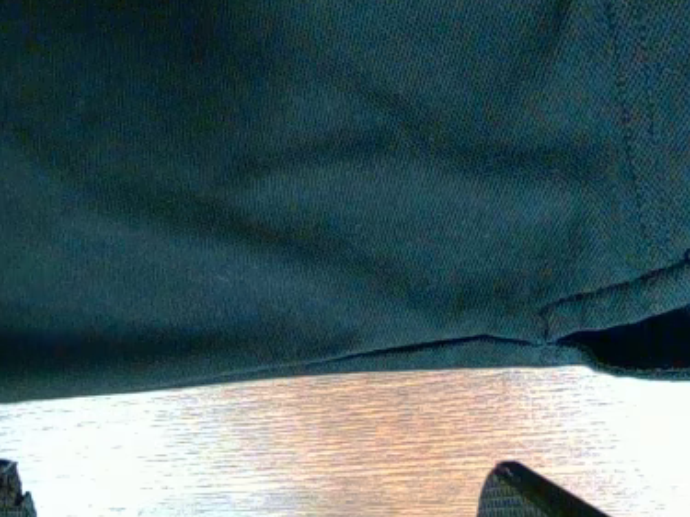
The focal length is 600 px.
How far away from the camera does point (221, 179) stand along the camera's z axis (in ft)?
0.53

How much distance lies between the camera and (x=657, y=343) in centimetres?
16.2

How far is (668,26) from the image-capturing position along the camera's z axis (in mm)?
134

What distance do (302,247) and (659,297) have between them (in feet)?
0.29

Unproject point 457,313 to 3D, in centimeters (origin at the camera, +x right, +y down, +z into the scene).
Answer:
(2.9, 1.5, 16.7)

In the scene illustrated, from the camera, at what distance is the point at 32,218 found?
172 mm

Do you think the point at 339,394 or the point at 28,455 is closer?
the point at 339,394

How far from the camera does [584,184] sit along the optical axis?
150 mm

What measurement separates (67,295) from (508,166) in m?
0.14

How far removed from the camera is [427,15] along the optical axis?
138 millimetres

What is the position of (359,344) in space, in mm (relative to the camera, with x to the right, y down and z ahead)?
(4, 25, 175)

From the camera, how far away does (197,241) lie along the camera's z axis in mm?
170

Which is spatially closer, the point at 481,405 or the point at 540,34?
the point at 540,34

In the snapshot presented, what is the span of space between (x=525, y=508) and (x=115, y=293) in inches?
5.50

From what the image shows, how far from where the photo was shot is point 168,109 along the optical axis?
15.3cm

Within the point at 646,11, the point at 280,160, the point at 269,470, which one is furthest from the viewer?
the point at 269,470

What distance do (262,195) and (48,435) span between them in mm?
143

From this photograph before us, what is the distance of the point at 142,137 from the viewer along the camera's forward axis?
0.516 feet

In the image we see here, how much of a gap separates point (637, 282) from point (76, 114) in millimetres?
151

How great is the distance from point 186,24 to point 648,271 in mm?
126

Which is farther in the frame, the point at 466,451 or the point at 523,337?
the point at 466,451

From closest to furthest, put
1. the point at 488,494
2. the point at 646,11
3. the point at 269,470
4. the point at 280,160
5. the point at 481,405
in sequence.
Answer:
the point at 488,494, the point at 646,11, the point at 280,160, the point at 481,405, the point at 269,470

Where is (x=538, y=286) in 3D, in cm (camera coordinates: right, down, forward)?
(4.8, 0.7, 16.0)
